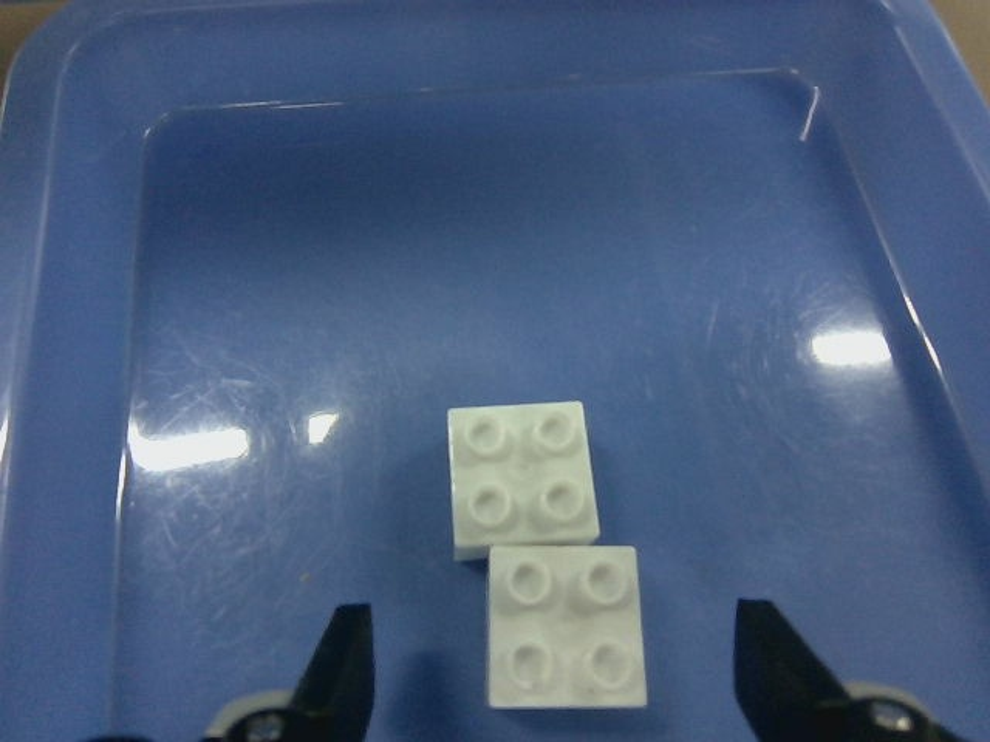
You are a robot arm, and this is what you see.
Question: Tell me how the hand must move, in its own frame, to be at the white block at pixel column 565, row 626.
Answer: 0.002m right, 0.005m up and 0.009m back, relative to the hand.

